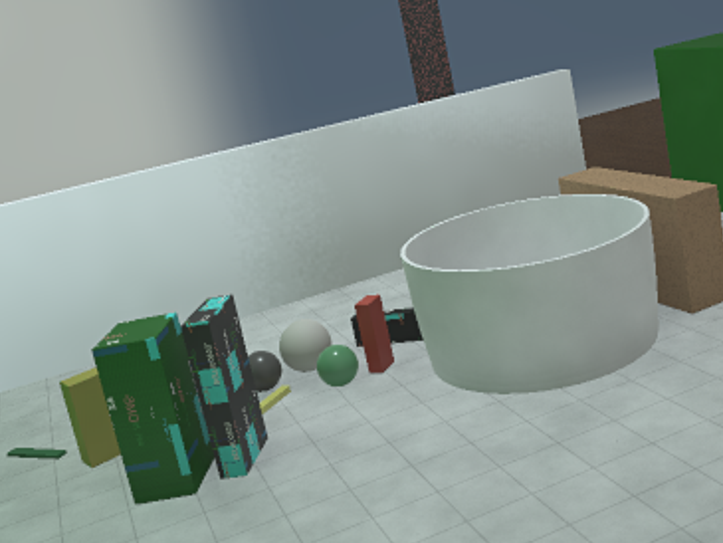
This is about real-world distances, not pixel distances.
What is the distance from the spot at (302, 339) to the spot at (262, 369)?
5 centimetres

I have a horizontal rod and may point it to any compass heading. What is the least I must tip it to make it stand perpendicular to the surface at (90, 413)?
0 deg

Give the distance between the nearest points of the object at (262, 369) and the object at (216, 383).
10 centimetres

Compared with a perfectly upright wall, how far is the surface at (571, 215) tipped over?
1 deg

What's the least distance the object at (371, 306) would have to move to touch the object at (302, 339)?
5 centimetres

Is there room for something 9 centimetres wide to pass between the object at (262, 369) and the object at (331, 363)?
nope

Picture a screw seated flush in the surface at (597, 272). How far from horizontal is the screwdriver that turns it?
1 deg

